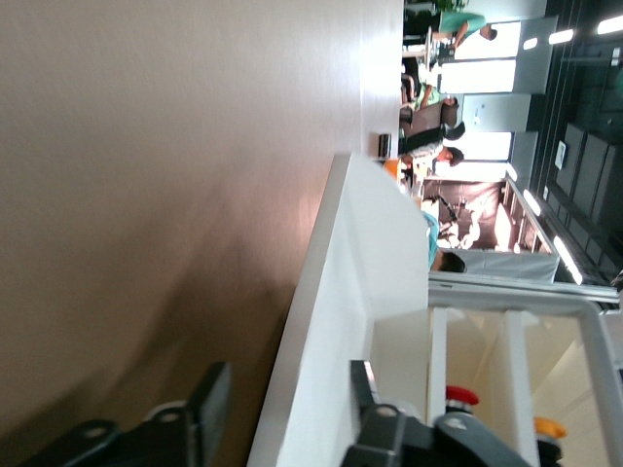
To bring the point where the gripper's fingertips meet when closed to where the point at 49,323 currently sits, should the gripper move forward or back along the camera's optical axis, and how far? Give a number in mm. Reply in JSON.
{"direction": "back", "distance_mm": 22}

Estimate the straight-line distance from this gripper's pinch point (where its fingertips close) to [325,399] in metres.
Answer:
0.104

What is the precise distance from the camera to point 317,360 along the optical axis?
0.787 feet

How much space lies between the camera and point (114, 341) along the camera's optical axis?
6.80 inches

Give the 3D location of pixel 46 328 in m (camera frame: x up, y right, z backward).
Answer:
(-0.034, -0.101, -0.141)

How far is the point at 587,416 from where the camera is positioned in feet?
1.037

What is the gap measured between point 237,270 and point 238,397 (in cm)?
10.2

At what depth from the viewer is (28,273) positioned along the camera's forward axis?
0.438 feet

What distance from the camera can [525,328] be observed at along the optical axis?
36.2 centimetres

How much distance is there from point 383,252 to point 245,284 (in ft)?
0.380

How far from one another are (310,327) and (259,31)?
234 mm

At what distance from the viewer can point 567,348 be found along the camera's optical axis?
358 mm

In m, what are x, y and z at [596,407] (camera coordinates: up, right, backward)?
(-0.141, 0.234, -0.311)

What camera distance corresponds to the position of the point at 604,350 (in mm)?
322

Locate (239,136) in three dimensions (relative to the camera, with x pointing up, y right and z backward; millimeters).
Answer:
(74, -54, -275)

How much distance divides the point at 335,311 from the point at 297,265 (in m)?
0.145

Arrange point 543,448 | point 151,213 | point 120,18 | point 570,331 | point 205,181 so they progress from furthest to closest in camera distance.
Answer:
point 570,331, point 543,448, point 205,181, point 151,213, point 120,18

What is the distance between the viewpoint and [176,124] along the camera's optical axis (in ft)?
0.675

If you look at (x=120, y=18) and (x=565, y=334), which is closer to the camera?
(x=120, y=18)

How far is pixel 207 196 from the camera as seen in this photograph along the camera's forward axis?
24.0cm

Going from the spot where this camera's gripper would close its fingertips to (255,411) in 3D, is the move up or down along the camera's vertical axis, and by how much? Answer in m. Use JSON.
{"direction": "down", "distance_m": 0.091}

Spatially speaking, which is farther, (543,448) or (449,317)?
(449,317)

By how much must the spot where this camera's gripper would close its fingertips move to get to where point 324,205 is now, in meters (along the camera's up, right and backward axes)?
(0.081, 0.016, -0.063)

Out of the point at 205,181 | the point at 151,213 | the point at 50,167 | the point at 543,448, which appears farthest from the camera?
the point at 543,448

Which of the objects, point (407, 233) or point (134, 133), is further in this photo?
point (407, 233)

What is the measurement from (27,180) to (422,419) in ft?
1.093

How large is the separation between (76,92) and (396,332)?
1.001ft
